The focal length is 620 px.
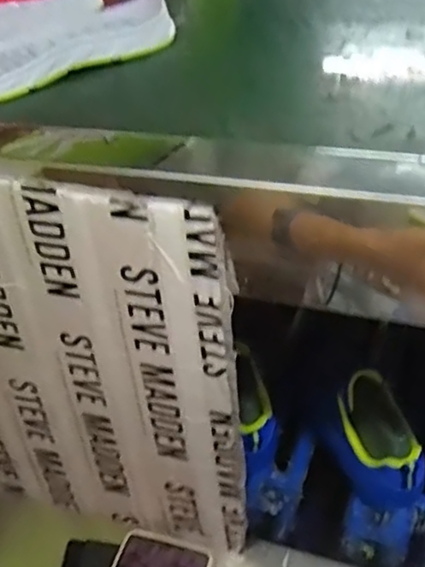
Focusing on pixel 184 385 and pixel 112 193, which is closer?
pixel 112 193

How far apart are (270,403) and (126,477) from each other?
0.543ft

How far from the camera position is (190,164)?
1.196 ft

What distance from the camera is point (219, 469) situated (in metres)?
0.475

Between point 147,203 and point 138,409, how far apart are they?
0.583ft

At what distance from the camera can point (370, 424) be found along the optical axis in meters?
0.560

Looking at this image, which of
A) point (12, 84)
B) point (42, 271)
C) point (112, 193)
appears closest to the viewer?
point (112, 193)

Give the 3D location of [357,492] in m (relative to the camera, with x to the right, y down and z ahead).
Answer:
(0.138, 0.199, 0.584)

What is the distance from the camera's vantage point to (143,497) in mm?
541

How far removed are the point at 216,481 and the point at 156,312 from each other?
163 millimetres

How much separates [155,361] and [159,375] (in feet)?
0.048

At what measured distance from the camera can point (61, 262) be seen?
415 millimetres

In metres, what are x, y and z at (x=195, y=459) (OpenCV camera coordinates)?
(-0.012, 0.135, 0.478)

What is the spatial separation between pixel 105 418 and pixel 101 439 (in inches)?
1.07

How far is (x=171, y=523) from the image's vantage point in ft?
1.795

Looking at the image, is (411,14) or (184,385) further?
(411,14)

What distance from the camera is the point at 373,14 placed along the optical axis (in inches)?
20.25

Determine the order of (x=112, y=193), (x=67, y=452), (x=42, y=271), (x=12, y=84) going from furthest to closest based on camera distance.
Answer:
(x=67, y=452) → (x=12, y=84) → (x=42, y=271) → (x=112, y=193)

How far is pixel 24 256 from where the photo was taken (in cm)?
42.2

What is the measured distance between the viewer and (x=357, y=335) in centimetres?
64.0

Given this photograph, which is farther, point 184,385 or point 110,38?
point 110,38

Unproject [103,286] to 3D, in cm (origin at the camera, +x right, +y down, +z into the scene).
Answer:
(-7.0, 0.2, 40.7)

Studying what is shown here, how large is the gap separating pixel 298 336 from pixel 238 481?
20.1cm
